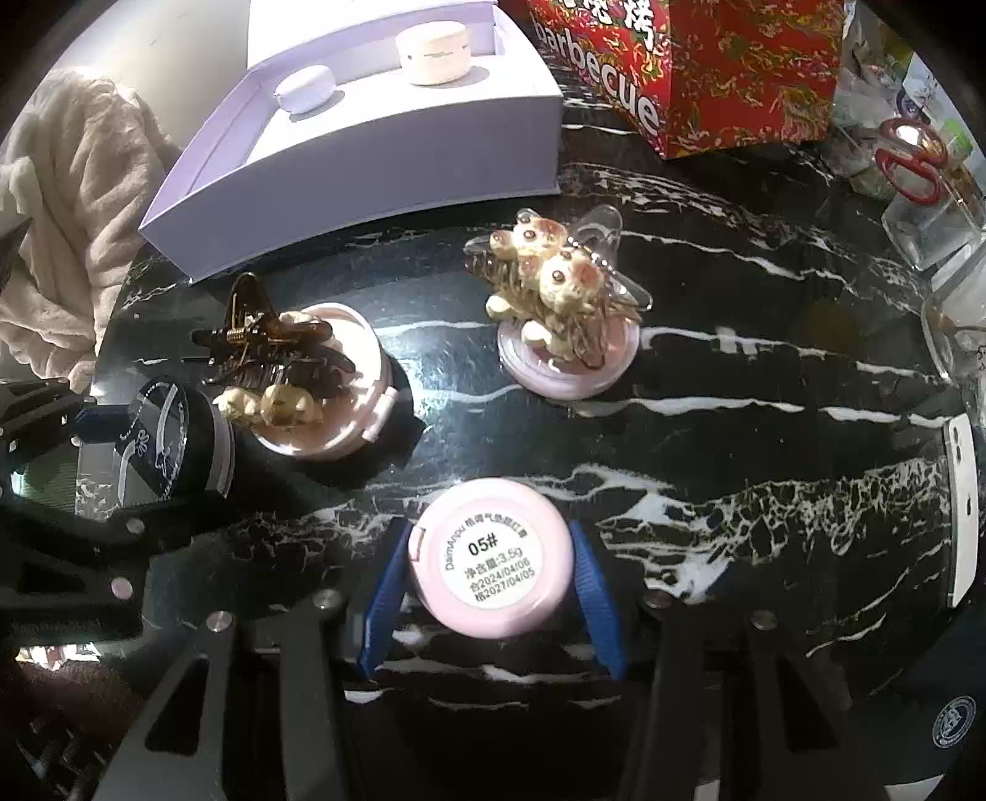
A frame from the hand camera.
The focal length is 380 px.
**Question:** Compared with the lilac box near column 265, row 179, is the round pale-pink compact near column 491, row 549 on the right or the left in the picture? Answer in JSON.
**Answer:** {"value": "right"}

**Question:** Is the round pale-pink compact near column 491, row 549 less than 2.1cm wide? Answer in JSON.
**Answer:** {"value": false}

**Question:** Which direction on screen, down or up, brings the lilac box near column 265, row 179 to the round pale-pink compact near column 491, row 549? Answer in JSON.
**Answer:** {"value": "down"}

